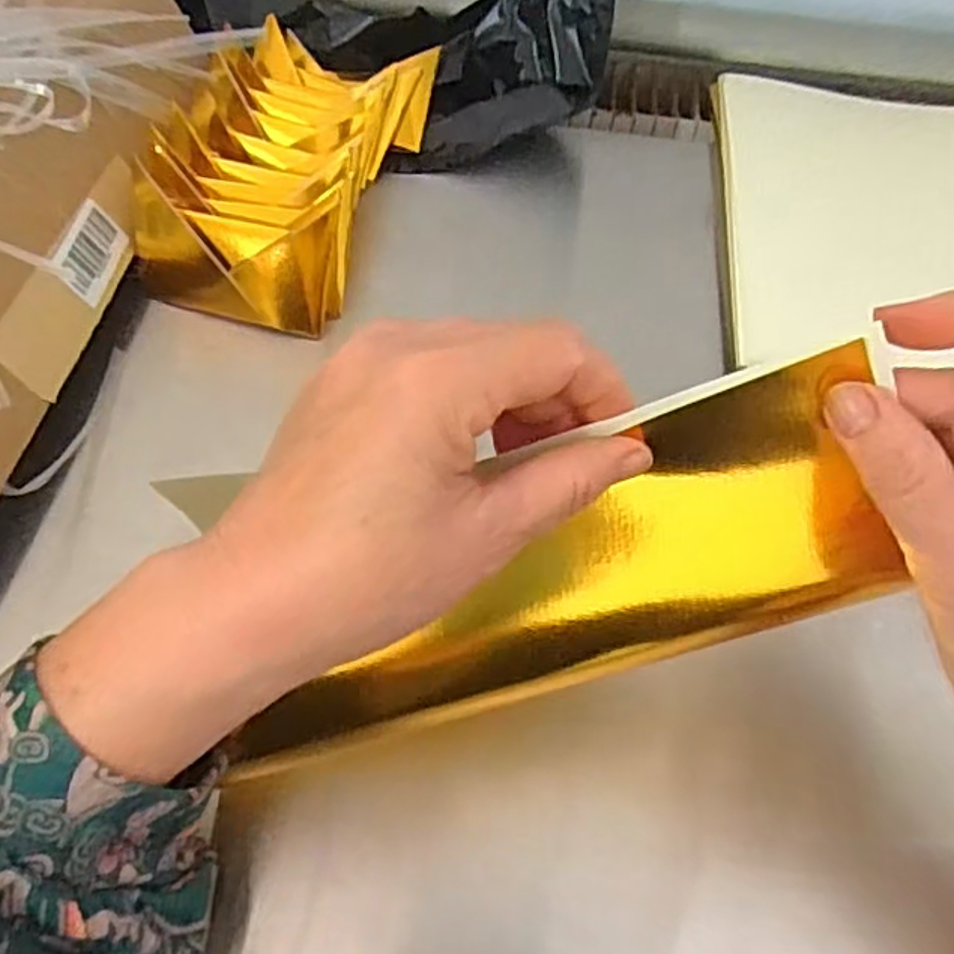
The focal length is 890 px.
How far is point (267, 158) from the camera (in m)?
0.467
